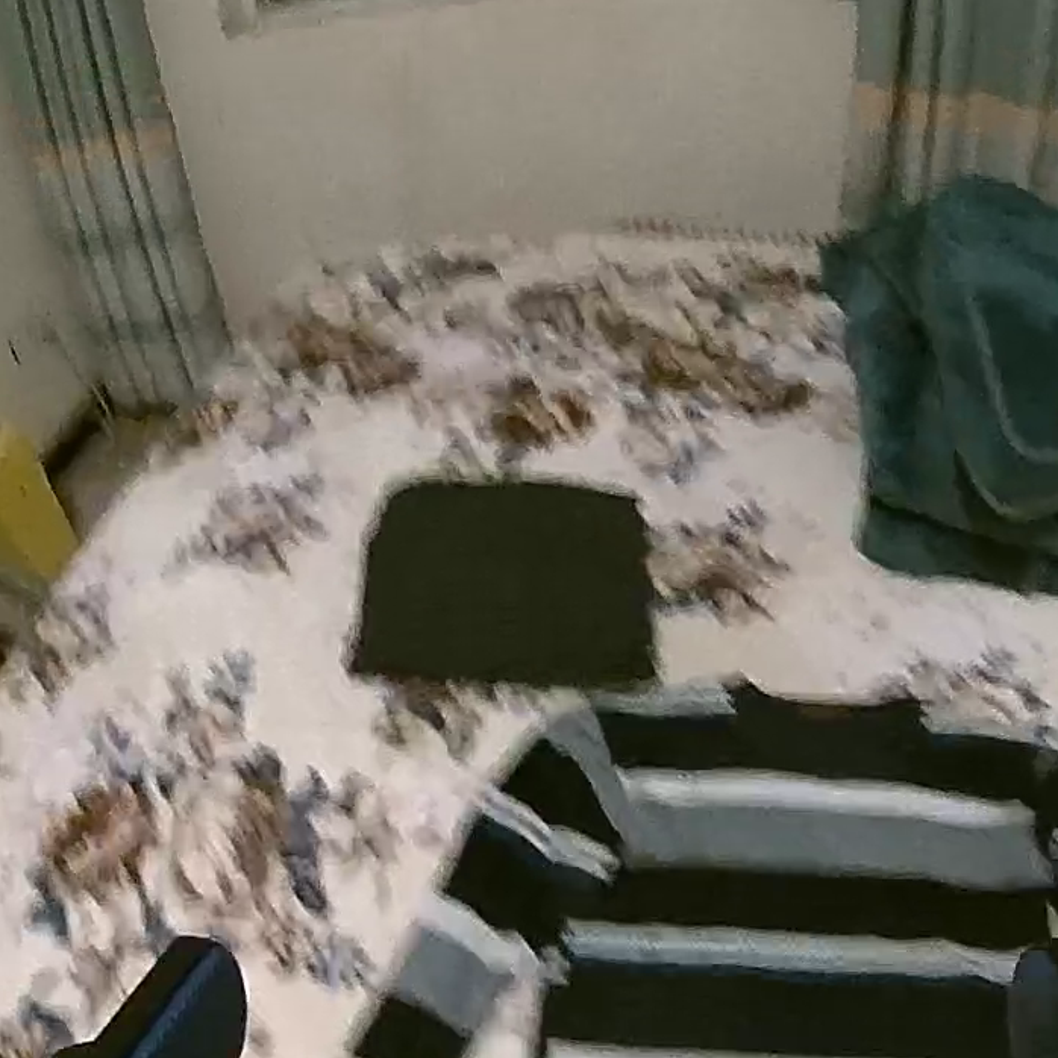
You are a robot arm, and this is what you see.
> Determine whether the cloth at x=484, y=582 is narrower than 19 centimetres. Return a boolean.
false
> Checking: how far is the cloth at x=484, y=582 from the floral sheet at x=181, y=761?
That's roughly 38.0 centimetres.
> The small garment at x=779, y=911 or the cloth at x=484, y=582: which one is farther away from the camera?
Farther: the cloth
